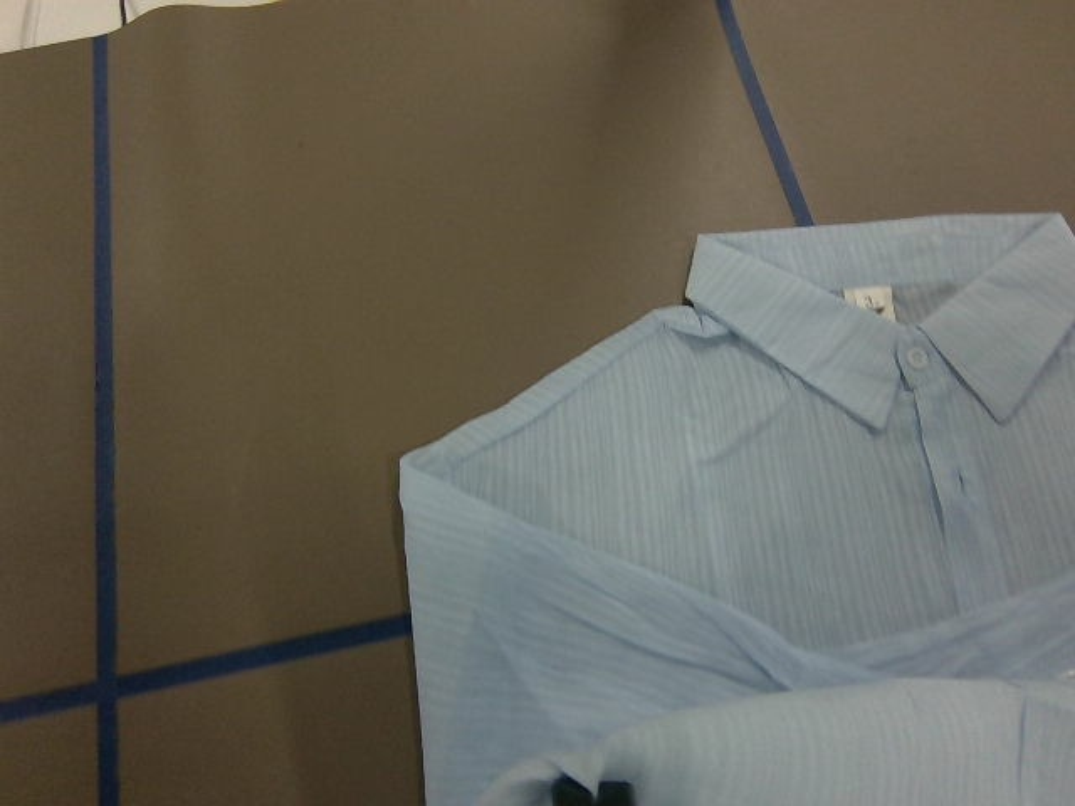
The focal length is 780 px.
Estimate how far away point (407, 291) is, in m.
0.436
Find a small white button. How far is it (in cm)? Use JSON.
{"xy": [916, 356], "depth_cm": 41.1}
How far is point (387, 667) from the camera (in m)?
0.368
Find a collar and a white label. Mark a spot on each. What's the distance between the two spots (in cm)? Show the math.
Collar: at (766, 284), depth ≈ 43.4 cm
White label: at (875, 298), depth ≈ 42.9 cm
Gap across the image ≈ 5.9 cm
Depth gap = 43.4 − 42.9 = 0.5 cm
Straight-line distance = √(gap across the image² + depth gap²) = √(5.9² + 0.5²) = 5.9 cm
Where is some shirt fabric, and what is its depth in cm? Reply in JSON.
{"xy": [781, 487], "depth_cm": 38.8}
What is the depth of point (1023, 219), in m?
0.445
